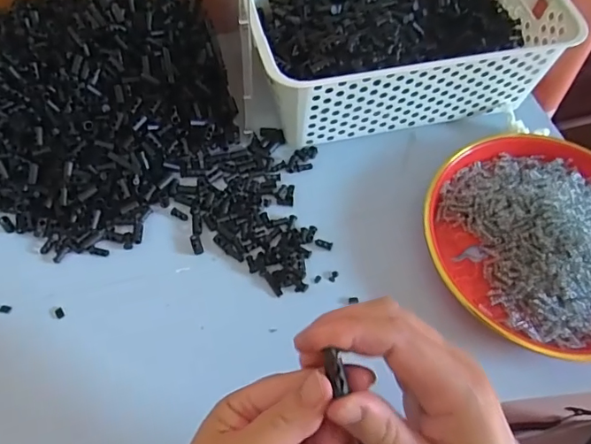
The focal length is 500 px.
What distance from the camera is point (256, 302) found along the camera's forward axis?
439 millimetres

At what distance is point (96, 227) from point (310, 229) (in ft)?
0.652

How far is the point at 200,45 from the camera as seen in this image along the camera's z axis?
1.600 ft

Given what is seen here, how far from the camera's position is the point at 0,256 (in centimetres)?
44.0

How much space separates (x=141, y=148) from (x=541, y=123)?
1.427ft

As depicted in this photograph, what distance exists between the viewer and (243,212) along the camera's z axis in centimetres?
47.8

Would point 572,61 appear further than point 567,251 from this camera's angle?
Yes

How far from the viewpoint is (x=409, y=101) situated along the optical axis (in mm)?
488

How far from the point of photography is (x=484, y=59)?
455 mm

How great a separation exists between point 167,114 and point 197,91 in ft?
0.126

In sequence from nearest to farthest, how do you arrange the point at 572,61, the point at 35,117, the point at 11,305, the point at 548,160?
the point at 11,305, the point at 35,117, the point at 548,160, the point at 572,61

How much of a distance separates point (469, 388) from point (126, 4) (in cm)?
44.7

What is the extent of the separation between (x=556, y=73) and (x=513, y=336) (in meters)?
0.380

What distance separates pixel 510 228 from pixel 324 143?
200 millimetres

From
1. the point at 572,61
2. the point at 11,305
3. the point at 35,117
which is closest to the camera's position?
the point at 11,305

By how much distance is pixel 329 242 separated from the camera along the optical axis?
0.472m

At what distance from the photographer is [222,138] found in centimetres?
50.4

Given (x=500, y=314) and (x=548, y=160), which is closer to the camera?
(x=500, y=314)

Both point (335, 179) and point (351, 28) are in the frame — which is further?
point (335, 179)

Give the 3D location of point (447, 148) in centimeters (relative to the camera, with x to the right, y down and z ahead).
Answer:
(16.1, -7.9, 52.6)

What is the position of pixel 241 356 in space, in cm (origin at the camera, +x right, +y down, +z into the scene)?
(-4.5, 11.2, 42.1)

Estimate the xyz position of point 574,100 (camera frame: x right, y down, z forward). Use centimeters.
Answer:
(103.5, -45.2, 183.5)

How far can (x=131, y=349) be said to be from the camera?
1.372 feet
